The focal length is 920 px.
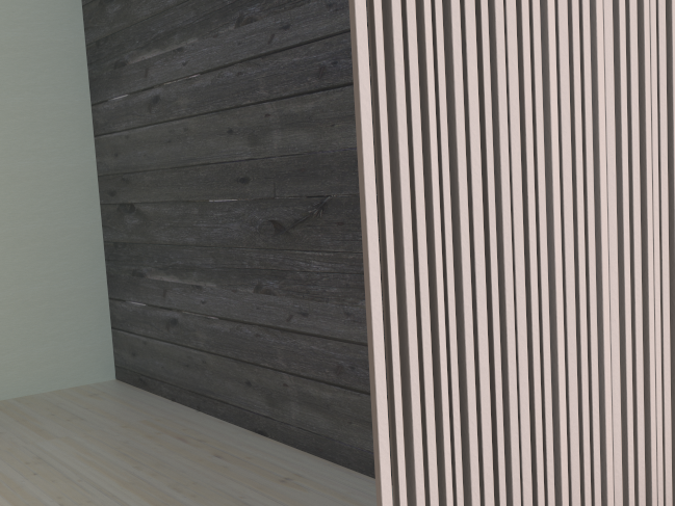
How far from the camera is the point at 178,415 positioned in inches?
158

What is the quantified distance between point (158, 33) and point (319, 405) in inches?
71.3

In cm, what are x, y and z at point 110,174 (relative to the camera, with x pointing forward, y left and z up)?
(460, 114, 40)

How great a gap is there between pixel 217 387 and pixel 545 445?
2.48 metres

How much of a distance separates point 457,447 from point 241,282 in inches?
89.1

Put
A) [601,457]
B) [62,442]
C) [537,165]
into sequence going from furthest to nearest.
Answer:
[62,442]
[601,457]
[537,165]

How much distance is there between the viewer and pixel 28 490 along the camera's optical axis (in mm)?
3088

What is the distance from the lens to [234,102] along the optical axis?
3.53 metres

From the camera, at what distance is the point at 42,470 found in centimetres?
332

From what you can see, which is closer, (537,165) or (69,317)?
(537,165)

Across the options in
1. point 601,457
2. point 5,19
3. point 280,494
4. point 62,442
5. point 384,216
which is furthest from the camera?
point 5,19

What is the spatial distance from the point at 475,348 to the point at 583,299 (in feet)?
0.80

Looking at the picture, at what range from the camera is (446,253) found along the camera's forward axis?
142 cm

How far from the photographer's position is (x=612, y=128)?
64.2 inches

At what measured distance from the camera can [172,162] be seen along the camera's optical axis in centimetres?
402

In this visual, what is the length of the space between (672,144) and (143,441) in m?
2.53

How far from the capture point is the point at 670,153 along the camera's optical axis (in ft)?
5.74

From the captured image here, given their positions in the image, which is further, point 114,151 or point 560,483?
point 114,151

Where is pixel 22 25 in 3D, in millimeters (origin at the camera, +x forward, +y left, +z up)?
(4502, 1542, 1113)

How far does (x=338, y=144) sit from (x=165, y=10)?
52.9 inches

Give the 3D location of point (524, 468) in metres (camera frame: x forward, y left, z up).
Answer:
(1.54, -0.31, -0.36)

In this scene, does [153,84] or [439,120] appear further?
[153,84]

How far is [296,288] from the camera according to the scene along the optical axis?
3306mm
